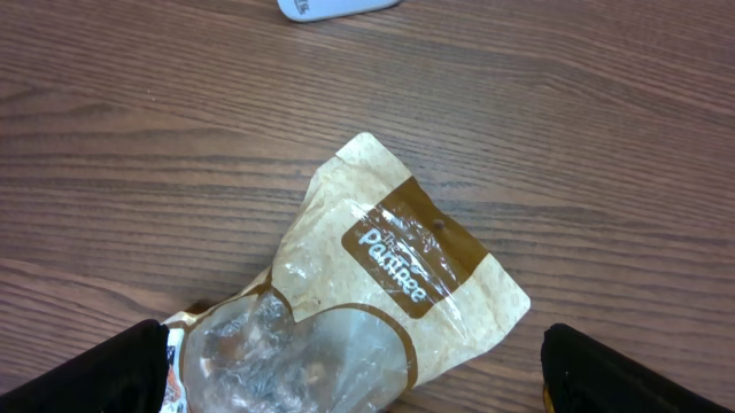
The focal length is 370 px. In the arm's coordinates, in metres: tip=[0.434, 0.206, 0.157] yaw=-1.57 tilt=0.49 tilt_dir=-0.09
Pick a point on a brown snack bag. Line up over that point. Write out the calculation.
Brown snack bag: pixel (386, 299)
Where the gripper would land: (354, 275)
Error right in the picture: about 0.019 m
Error up in the picture: about -0.015 m
Picture right, in the arm's axes = (cos(yaw), sin(yaw)) = (cos(-1.57), sin(-1.57)) = (0.001, -1.000)
Picture up, in the arm's axes = (-sin(yaw), cos(yaw)) = (1.000, 0.001)
Move = error right * picture right + error up * picture up = 0.019 * (0.001, -1.000) + (-0.015) * (1.000, 0.001) = (-0.015, -0.019) m
New position = tip + move = (0.434, 0.206) + (-0.015, -0.019) = (0.419, 0.187) m
Length of the move = sqrt((-0.015)^2 + (-0.019)^2) = 0.024 m
Lined up to begin with (within 0.02 m)? 0.024 >= 0.02, so no
